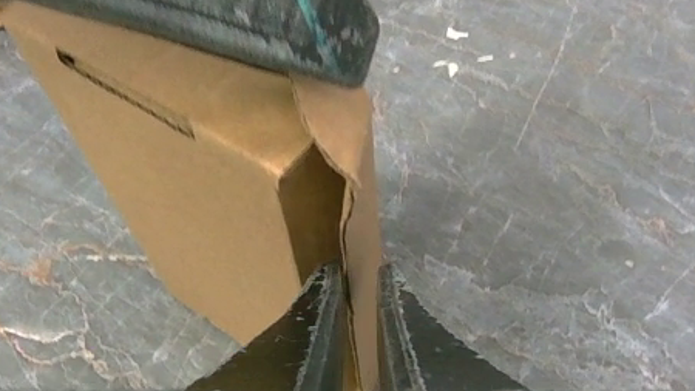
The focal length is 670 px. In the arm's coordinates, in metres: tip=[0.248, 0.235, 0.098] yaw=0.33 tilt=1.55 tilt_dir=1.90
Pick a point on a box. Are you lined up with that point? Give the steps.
Box: at (226, 144)
Going straight down, the gripper lands at: (358, 274)
Error right in the picture ≈ -0.022 m
Error up in the picture ≈ 0.006 m
Picture right, in the arm's axes = (cos(yaw), sin(yaw)) = (cos(0.33), sin(0.33)) = (0.946, 0.324)
Picture up, in the arm's axes = (-sin(yaw), cos(yaw)) = (-0.324, 0.946)
Move = error right × picture right + error up × picture up = -0.022 × (0.946, 0.324) + 0.006 × (-0.324, 0.946) = (-0.023, -0.001) m
Goal = tip + move = (0.248, 0.235) + (-0.023, -0.001) = (0.225, 0.234) m
Distance to move = √((-0.023)² + (-0.001)²) = 0.023 m
Lined up (within 0.02 m)? 0.023 ≥ 0.02, so no
